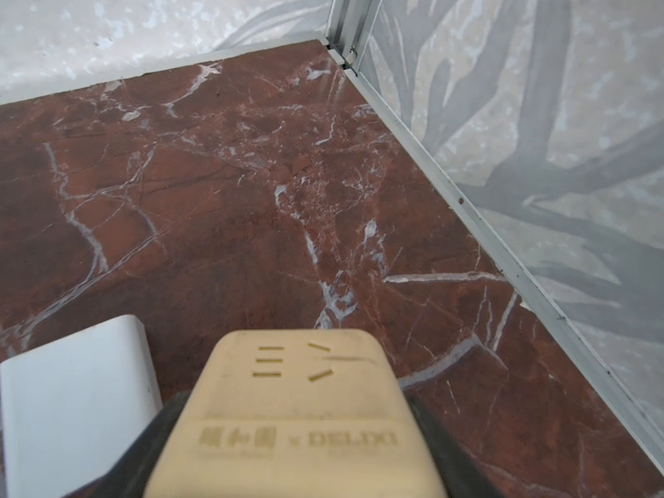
From the hand's current position, the white block is to the left.
The depth of the white block is 0.12 m.
